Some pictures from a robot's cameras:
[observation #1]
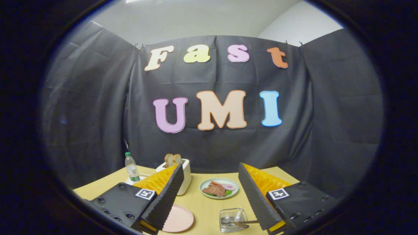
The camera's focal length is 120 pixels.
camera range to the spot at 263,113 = 0.805 m
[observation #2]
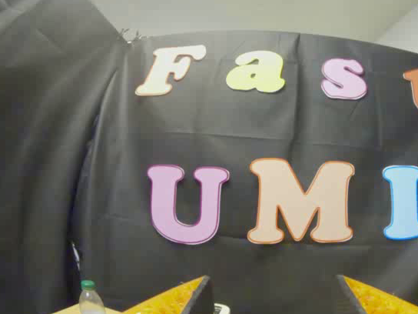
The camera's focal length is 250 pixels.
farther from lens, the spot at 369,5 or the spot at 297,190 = the spot at 369,5
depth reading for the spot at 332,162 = 0.795 m
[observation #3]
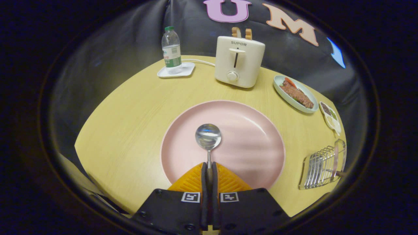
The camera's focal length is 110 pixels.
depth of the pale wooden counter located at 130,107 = 0.253 m
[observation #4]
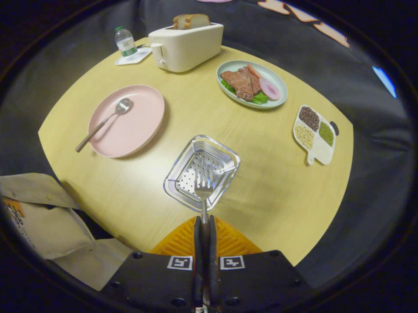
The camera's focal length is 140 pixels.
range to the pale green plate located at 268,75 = 0.344 m
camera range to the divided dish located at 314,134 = 0.299 m
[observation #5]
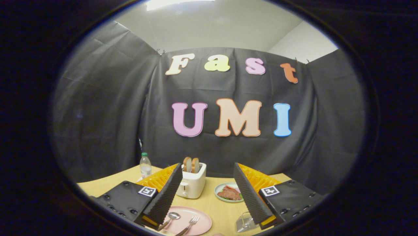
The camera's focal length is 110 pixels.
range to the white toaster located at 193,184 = 0.378 m
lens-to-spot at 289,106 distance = 0.735 m
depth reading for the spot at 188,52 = 0.967 m
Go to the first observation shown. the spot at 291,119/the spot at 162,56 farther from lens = the spot at 162,56
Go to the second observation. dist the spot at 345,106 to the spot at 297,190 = 0.439 m
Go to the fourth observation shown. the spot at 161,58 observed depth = 0.285 m
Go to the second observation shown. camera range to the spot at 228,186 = 0.860 m
